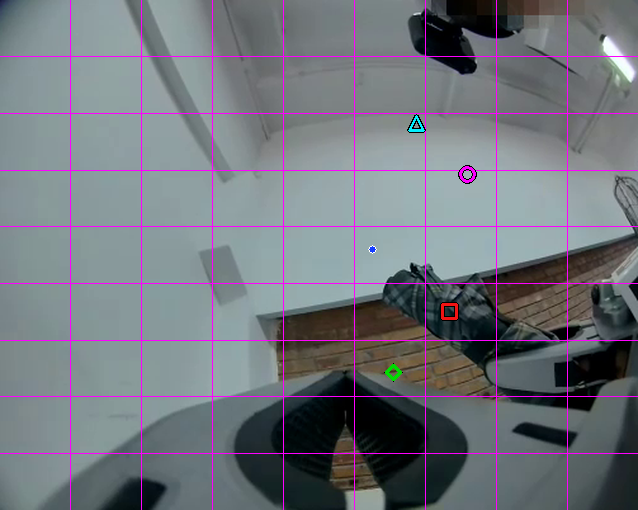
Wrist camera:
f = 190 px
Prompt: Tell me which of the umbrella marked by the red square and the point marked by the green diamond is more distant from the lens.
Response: Farther: the point marked by the green diamond

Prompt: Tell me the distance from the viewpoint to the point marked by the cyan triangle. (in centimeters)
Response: The point marked by the cyan triangle sits about 144.8 centimetres away.

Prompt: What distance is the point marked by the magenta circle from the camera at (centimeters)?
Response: 99.4 centimetres from the camera.

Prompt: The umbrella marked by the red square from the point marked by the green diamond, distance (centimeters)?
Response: Roughly 69.1 centimetres.

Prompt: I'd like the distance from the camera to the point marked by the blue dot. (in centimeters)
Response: Close to 82.0 centimetres.

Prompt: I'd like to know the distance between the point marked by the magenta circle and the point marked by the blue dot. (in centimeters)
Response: I get 90.3 centimetres.

